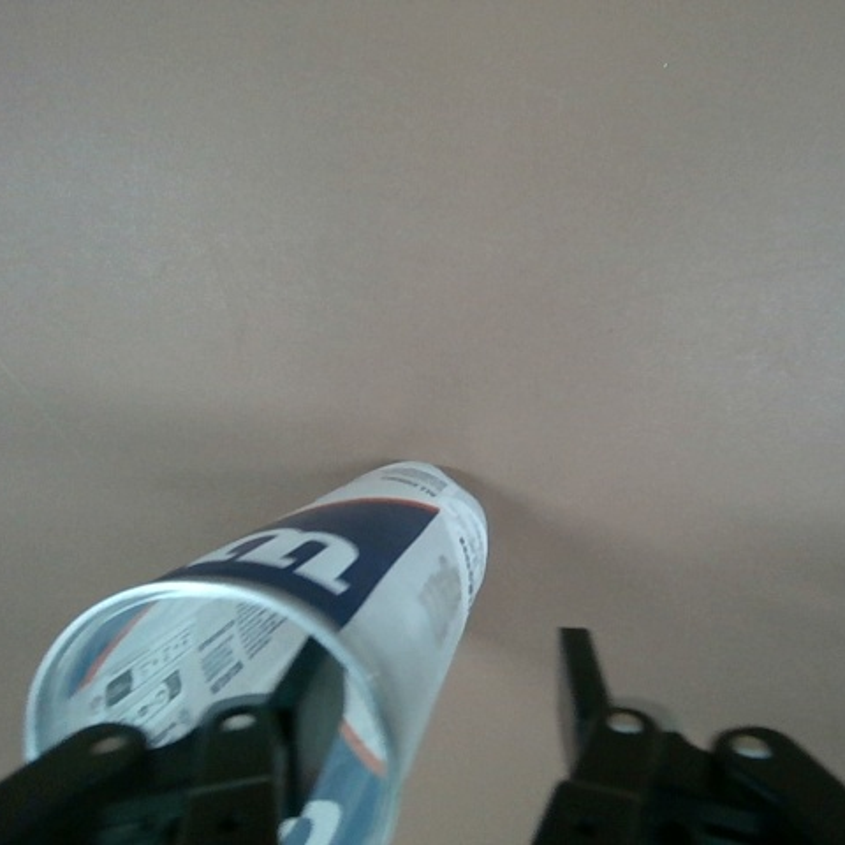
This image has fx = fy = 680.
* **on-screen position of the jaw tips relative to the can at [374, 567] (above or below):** below
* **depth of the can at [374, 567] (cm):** 16.8
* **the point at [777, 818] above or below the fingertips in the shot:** below
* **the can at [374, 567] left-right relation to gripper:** left
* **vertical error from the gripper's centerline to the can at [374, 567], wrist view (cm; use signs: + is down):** -2.8
